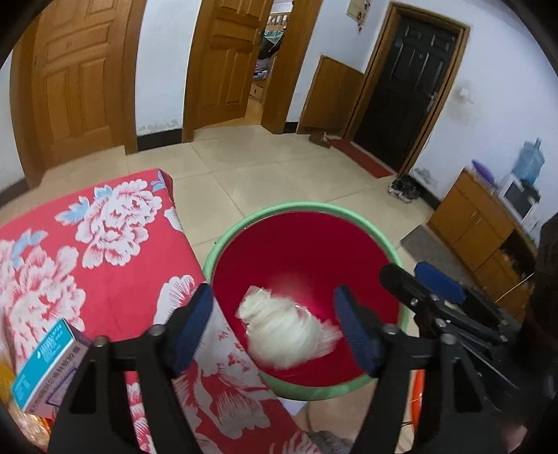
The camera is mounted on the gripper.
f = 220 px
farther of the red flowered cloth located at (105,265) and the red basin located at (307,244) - the red basin
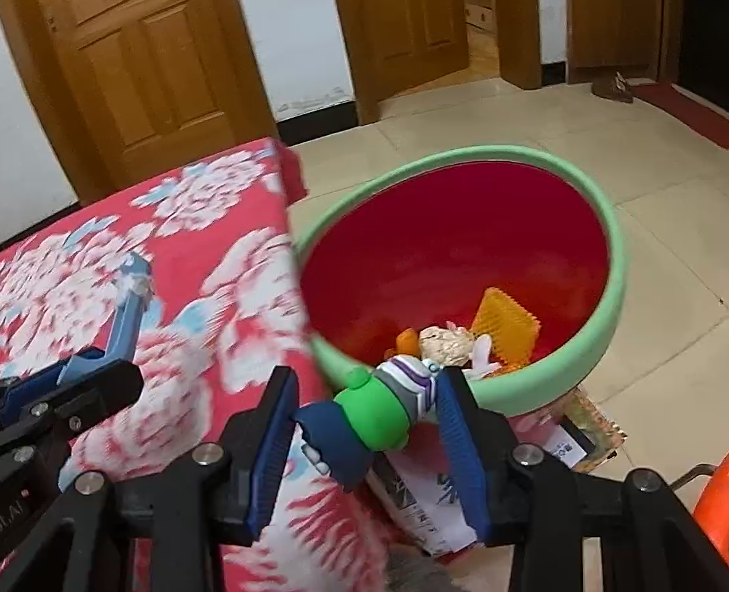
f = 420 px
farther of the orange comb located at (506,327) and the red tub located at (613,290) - the orange comb
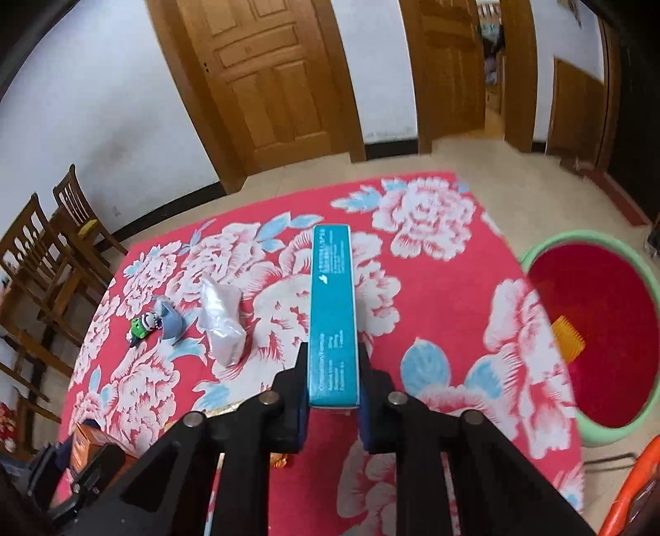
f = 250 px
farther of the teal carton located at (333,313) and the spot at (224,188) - the spot at (224,188)
